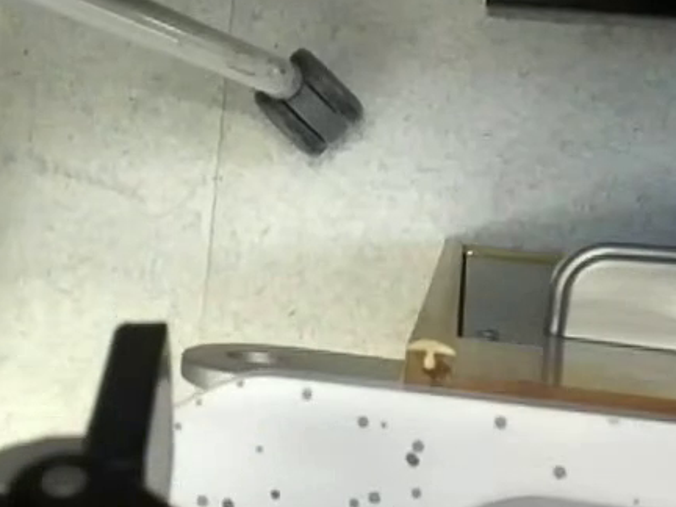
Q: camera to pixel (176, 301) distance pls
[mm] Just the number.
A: 872
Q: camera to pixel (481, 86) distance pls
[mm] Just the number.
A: 826
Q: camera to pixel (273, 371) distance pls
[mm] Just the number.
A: 289
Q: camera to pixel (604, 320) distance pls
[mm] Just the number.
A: 403
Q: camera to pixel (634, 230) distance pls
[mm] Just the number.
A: 817
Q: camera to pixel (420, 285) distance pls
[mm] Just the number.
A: 839
